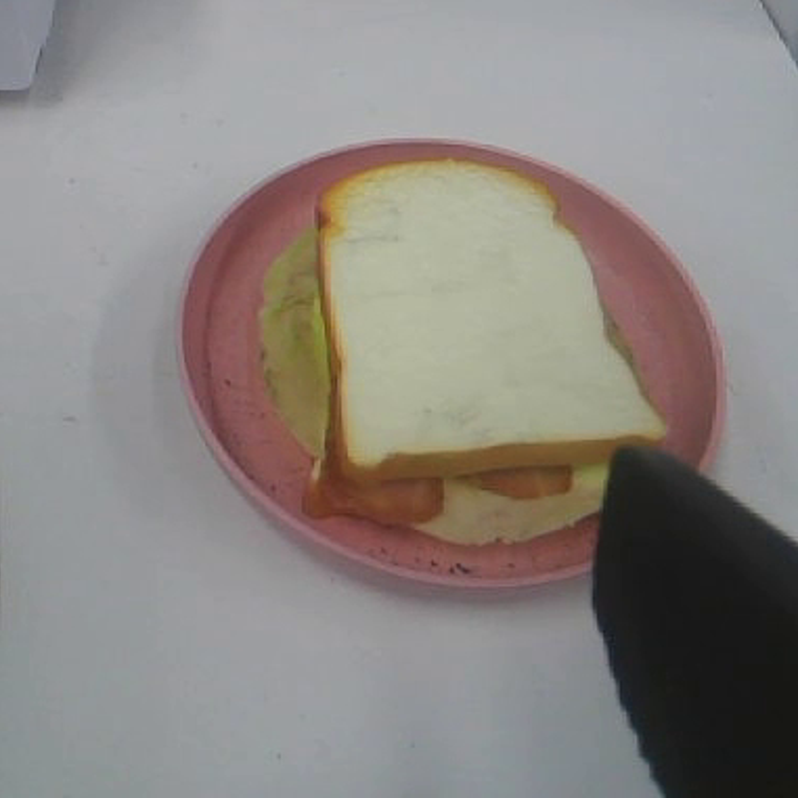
The fingertips would draw level with the round pink plate located at 652,296 after a forward move of 29.9 centimetres.
The gripper's remaining advance to be level with the sandwich located at 463,325 is 24.3 centimetres.
To line up with the sandwich located at 463,325, the gripper must shift right.
Laterally, the round pink plate located at 652,296 lies away from the gripper tips by 15.5 centimetres to the right.
